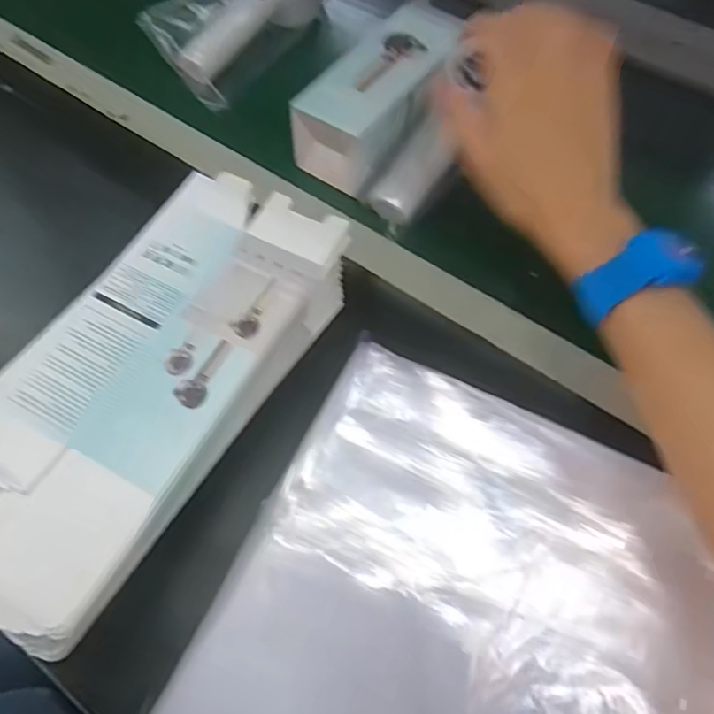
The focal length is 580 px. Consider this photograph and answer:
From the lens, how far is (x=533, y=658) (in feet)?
0.869

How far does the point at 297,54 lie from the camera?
0.509 metres

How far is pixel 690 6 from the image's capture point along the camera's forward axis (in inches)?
24.77

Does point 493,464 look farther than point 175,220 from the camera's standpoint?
No

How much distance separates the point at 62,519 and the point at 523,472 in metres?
0.241

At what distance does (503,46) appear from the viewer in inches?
13.44

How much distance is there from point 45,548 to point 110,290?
0.147m

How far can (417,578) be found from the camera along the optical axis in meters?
0.277

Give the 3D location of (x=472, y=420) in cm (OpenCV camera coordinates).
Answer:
(6.7, 3.7, 33.9)

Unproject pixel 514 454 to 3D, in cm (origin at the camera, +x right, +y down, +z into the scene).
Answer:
(8.9, 5.5, 32.8)

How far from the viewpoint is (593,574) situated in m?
0.283

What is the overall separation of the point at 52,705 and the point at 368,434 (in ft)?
0.659

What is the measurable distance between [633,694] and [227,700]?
18.4cm

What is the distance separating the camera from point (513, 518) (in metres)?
0.299

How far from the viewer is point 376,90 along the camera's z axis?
1.348ft

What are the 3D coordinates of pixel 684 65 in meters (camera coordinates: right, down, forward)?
(0.313, -0.279, 0.564)

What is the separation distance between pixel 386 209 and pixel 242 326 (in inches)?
5.84

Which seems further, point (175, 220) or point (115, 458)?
point (175, 220)

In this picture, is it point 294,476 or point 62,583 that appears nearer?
point 62,583

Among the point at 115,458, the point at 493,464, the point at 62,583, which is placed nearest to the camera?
the point at 62,583

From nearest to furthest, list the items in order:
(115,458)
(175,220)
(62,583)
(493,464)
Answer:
(62,583) → (115,458) → (493,464) → (175,220)

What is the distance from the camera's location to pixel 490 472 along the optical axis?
318mm

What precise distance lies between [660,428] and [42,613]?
0.963 ft
